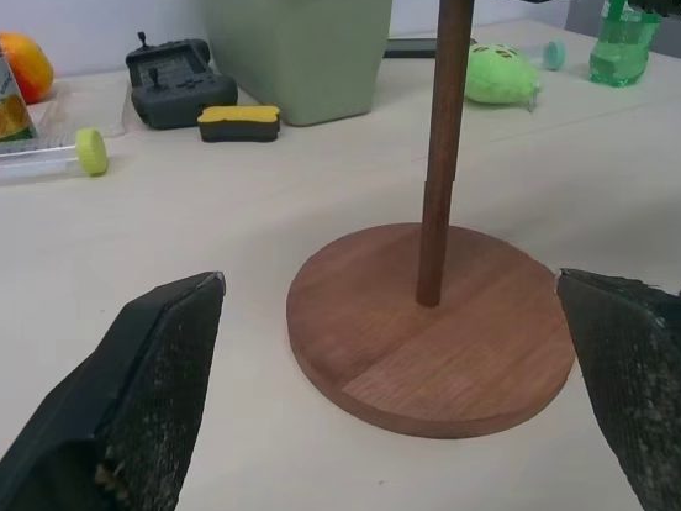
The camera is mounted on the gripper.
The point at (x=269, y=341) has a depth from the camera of 241 mm.
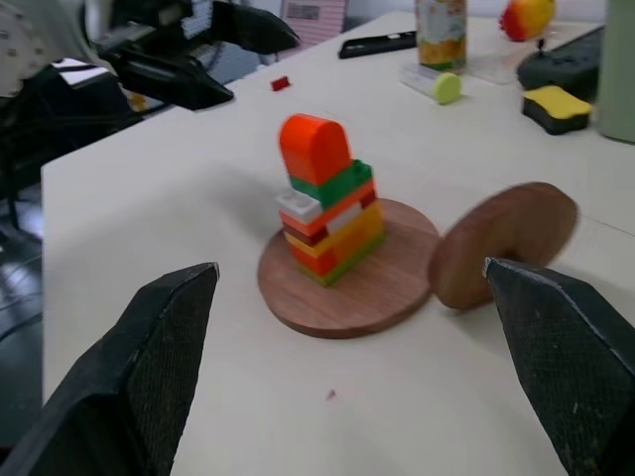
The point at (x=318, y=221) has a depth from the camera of 253 mm.
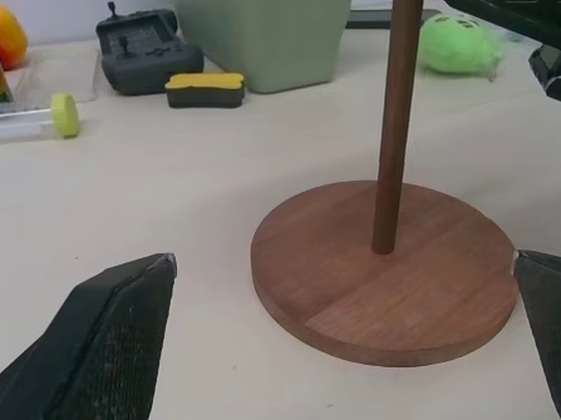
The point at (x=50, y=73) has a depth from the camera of 549 mm.
